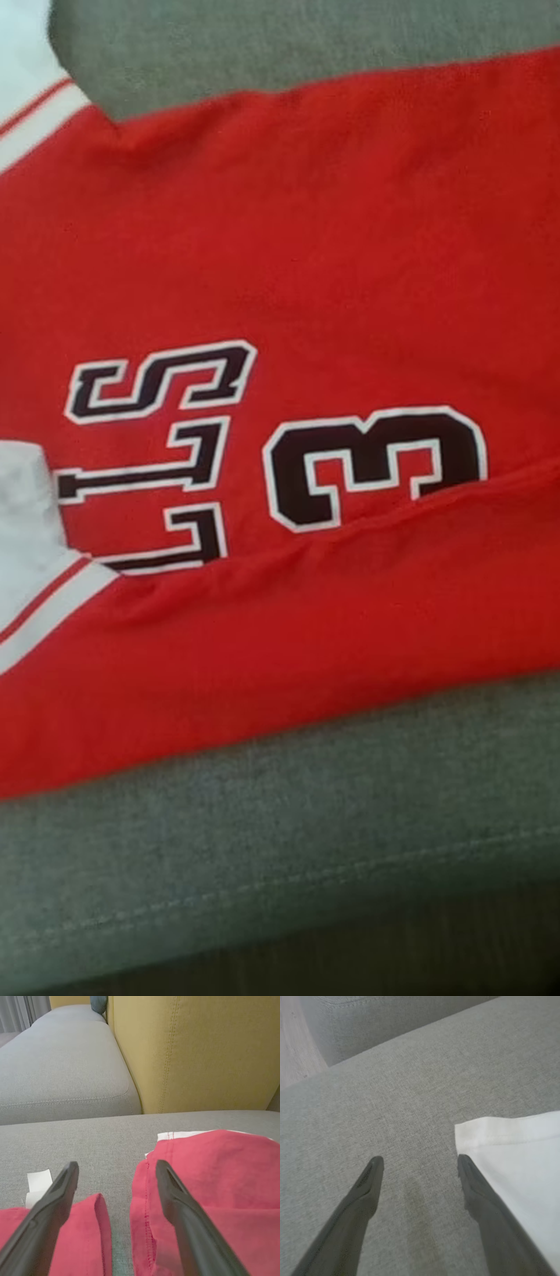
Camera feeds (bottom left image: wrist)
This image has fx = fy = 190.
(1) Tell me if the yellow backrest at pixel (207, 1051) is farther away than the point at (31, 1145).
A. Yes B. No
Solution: A.
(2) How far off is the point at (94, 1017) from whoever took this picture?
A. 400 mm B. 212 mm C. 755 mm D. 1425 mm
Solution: D.
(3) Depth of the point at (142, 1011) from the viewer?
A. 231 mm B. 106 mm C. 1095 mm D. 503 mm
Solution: D.
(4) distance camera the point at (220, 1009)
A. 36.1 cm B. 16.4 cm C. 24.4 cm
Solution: A.
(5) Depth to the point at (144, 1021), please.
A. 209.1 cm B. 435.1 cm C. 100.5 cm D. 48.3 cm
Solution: D.
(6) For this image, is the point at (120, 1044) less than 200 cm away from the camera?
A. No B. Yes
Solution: B.
